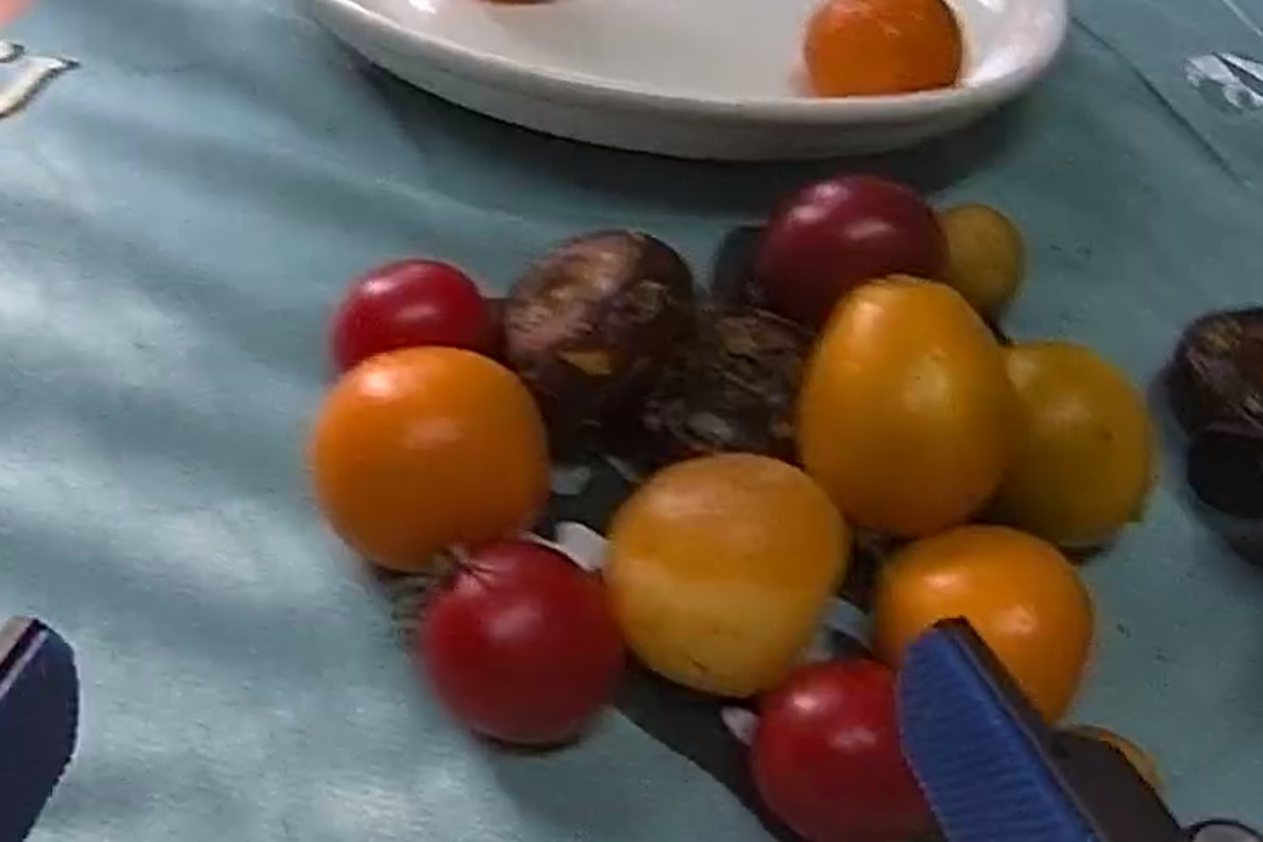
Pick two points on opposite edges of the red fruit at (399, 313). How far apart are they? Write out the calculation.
Physical size ≈ 2.9 cm
Edge pixels: (333, 321), (489, 303)
Size in pixels = √((489 - 333)² + (321 - 303)²) = 157 px
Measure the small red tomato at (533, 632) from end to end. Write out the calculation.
Physical size ≈ 2.9 cm
Edge pixels: (460, 721), (584, 572)
Size in pixels = √((584 - 460)² + (721 - 572)²) = 194 px
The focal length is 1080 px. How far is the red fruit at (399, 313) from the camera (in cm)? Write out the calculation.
Distance = focal length · physical size / size in pixels = 1080 · 2.9 / 157 = 19.9 cm
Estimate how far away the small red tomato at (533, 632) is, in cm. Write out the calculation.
Distance = focal length · physical size / size in pixels = 1080 · 2.9 / 194 = 16.1 cm
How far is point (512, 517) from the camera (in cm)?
16.9
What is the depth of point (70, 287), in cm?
22.6
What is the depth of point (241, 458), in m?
0.197
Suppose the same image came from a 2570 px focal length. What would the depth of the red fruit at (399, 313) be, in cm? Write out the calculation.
Distance = focal length · physical size / size in pixels = 2570 · 2.9 / 157 = 47.5 cm
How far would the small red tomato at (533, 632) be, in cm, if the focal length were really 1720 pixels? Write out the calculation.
Distance = focal length · physical size / size in pixels = 1720 · 2.9 / 194 = 25.7 cm
